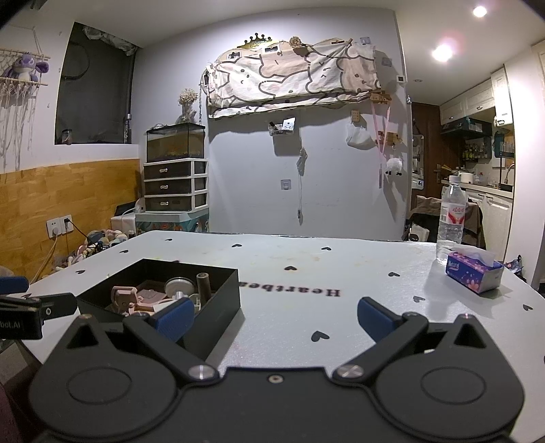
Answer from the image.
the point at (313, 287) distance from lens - 1.6 ft.
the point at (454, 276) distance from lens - 1.5 ft.
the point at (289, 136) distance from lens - 4.2 ft.
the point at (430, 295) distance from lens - 1.4 ft.
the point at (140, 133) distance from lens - 4.8 ft.
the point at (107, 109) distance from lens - 4.0 ft.
